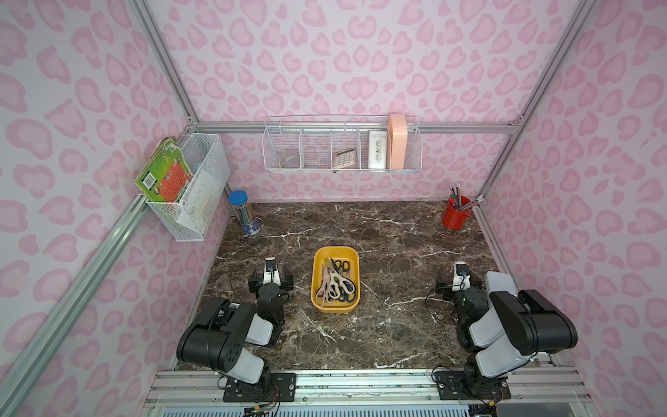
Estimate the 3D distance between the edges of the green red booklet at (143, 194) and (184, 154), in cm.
18.4
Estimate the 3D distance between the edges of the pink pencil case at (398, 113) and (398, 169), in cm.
18.6
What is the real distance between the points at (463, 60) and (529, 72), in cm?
23.2
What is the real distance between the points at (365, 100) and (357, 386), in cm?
93.0
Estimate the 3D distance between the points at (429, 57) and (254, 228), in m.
0.895
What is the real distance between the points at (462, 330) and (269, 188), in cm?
95.7
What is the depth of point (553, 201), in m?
0.861
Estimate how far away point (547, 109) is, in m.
0.870
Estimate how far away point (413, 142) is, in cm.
99.9
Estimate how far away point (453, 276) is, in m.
0.812
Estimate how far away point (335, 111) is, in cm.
95.0
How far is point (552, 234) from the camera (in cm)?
87.1
